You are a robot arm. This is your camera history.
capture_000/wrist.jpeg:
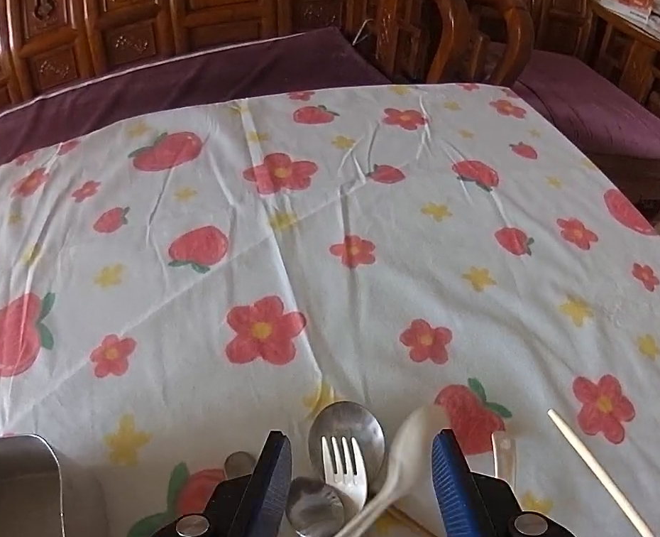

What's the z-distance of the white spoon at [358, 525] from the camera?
approx. 19.4 centimetres
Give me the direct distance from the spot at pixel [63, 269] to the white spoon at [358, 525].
approx. 30.9 centimetres
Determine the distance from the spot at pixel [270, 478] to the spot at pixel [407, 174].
approx. 36.1 centimetres
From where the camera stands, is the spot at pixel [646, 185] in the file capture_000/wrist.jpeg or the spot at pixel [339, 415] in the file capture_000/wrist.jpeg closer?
the spot at pixel [339, 415] in the file capture_000/wrist.jpeg
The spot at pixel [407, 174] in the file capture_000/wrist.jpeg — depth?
approx. 41.4 centimetres
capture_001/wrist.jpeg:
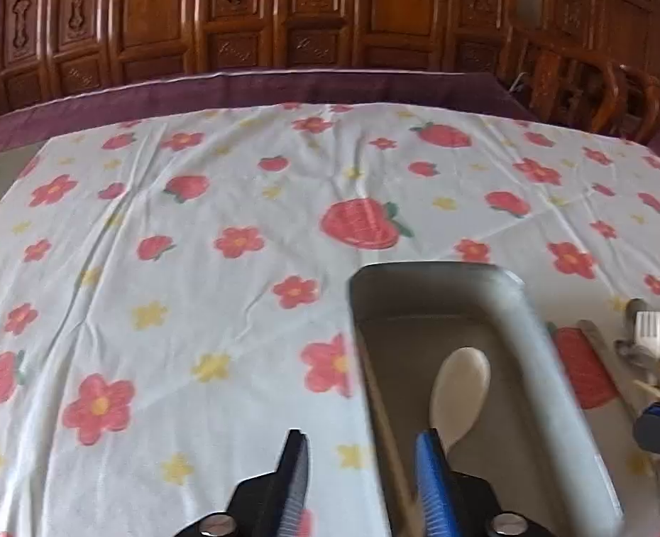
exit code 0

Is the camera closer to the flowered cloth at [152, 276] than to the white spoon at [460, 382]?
no
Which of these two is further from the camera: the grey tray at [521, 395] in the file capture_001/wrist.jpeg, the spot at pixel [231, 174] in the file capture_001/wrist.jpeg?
the spot at pixel [231, 174] in the file capture_001/wrist.jpeg
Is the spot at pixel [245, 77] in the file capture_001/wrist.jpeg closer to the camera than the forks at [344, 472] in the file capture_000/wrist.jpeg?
no
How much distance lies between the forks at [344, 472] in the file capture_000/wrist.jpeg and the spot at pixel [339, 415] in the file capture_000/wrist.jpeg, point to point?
approx. 3.2 centimetres
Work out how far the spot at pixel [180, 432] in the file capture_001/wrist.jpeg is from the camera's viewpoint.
approx. 24.6 centimetres
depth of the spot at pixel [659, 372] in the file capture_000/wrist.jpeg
approx. 26.9 centimetres
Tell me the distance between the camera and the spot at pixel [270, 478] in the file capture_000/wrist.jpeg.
approx. 9.4 centimetres
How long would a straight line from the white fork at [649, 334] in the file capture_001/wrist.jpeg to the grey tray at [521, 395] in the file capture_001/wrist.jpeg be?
approx. 14.9 centimetres
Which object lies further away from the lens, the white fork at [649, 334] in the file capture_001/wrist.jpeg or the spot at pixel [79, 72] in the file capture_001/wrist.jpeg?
the spot at pixel [79, 72] in the file capture_001/wrist.jpeg
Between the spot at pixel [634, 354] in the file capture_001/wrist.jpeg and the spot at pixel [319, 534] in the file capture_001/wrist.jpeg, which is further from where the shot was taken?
the spot at pixel [634, 354] in the file capture_001/wrist.jpeg
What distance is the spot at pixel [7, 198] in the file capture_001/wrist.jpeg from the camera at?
approx. 45.7 centimetres
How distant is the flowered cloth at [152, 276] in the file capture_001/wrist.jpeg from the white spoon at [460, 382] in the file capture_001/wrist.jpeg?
approx. 25.7 centimetres
